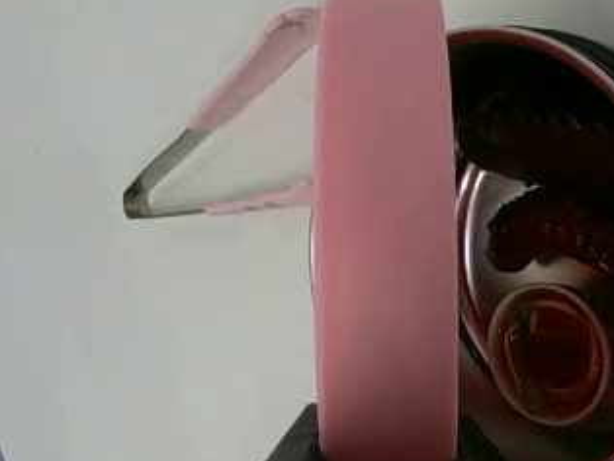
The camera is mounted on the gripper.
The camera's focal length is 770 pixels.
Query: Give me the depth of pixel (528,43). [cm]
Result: 17.3 cm
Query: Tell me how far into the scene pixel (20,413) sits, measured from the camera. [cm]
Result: 62.9 cm
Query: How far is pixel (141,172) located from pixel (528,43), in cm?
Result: 27.7 cm
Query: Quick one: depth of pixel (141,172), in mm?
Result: 415 mm
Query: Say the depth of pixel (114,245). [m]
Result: 0.471 m
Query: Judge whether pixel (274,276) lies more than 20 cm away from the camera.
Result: Yes
